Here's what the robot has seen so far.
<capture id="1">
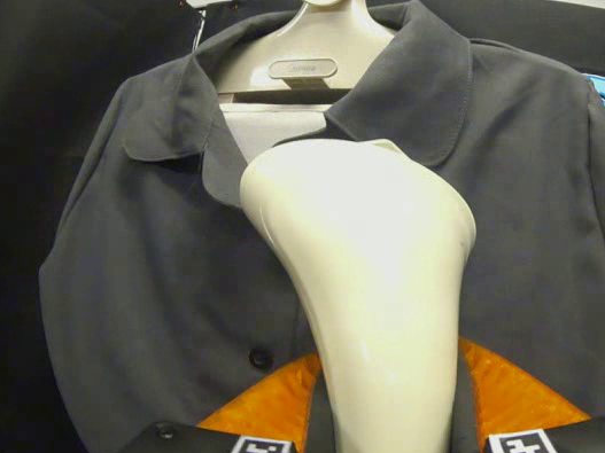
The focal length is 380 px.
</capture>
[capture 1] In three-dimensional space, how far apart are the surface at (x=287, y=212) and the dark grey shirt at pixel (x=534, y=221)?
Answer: Close to 14 cm.
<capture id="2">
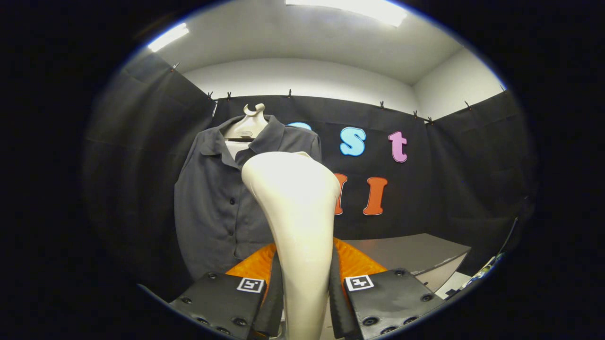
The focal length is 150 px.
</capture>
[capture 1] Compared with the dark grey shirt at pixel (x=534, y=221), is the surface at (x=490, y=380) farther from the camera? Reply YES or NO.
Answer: NO
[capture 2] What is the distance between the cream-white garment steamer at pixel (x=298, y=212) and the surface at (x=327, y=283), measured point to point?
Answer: It's about 7 cm.
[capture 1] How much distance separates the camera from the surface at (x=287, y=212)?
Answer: Depth: 13 cm.
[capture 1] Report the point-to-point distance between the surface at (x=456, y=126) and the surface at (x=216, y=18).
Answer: 135 cm or so.
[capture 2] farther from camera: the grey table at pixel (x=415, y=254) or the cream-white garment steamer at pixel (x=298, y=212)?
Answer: The grey table lies farther out.
